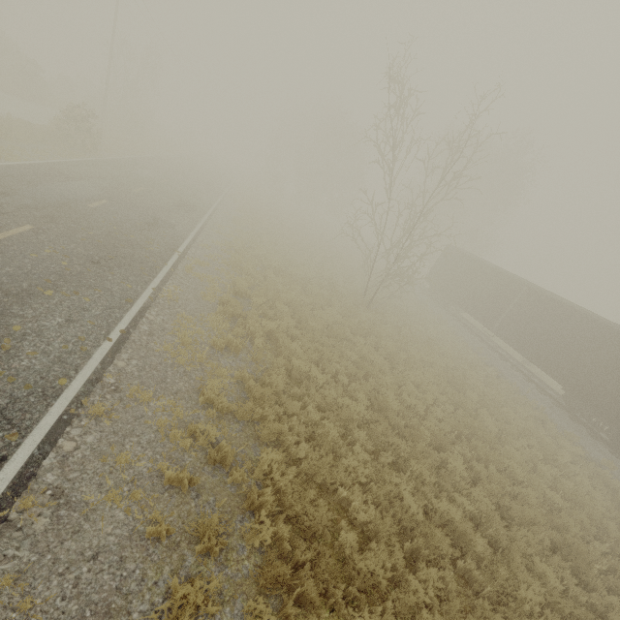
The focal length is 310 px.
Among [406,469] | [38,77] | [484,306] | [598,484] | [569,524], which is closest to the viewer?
[406,469]

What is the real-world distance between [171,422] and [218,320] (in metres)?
4.06

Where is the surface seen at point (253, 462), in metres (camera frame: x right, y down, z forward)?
(-1.09, 2.92, 5.94)

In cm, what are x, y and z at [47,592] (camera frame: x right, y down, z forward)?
(-284, 306, 336)

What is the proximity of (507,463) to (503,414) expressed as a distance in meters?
4.99

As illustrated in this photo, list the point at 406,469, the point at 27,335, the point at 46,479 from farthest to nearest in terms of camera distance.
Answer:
the point at 406,469 → the point at 27,335 → the point at 46,479

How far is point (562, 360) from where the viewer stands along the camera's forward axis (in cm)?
1652

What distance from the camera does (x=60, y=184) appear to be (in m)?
12.7

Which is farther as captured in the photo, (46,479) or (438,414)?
(438,414)

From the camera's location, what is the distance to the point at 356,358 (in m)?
11.6

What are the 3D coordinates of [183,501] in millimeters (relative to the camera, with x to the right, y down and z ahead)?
(-1942, 2939, 4762)

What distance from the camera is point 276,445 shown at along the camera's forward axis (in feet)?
21.9

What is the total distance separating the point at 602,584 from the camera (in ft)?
22.8

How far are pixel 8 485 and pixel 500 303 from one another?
24.0 meters

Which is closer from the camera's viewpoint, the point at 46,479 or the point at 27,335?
the point at 46,479

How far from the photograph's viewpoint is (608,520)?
9867mm

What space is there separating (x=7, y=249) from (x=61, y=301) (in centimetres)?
233

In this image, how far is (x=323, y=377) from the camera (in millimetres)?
9008

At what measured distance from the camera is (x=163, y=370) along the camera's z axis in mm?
6875

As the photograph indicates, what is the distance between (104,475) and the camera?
180 inches

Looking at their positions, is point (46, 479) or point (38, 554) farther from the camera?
point (46, 479)

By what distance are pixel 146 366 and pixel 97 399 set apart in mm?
1292
